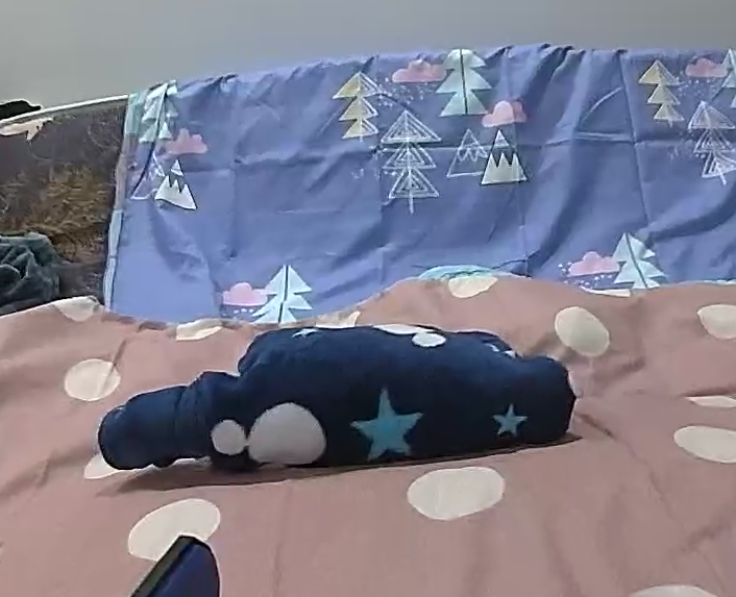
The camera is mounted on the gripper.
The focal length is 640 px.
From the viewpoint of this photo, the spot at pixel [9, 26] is 1.258 metres away.
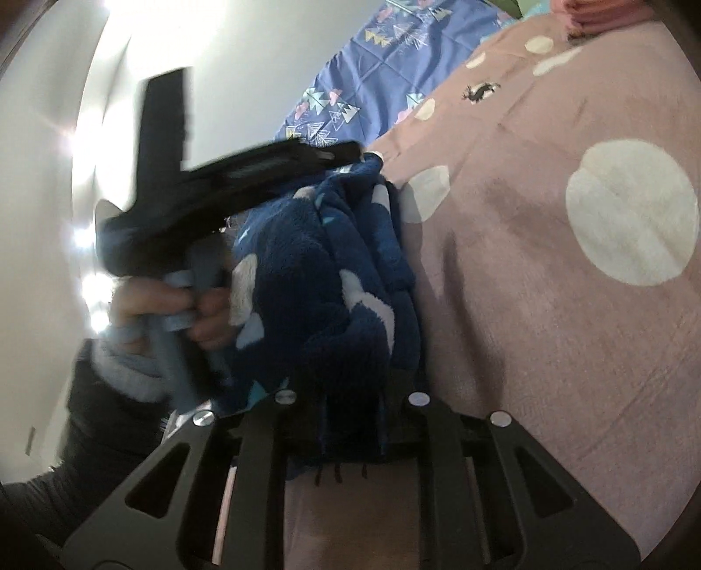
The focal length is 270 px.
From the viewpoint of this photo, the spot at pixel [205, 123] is 1.217 metres away.
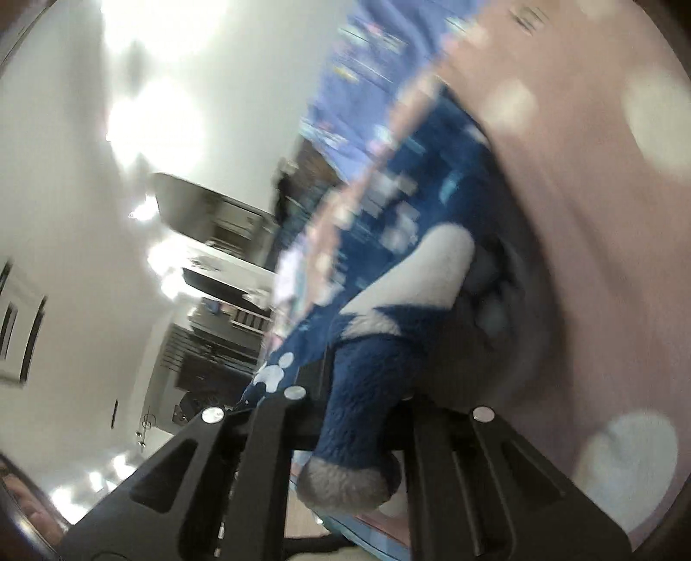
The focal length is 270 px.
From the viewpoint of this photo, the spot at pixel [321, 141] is 1.243 metres away.
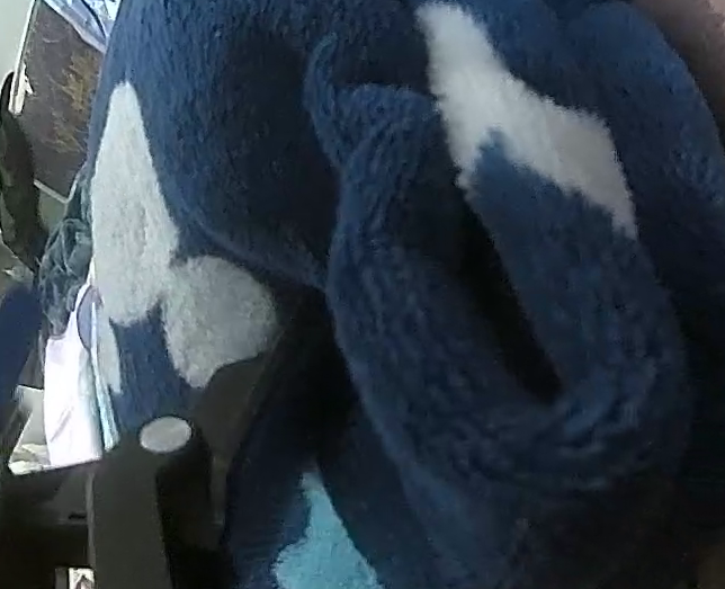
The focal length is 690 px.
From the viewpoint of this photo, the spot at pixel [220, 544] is 0.081 metres away.
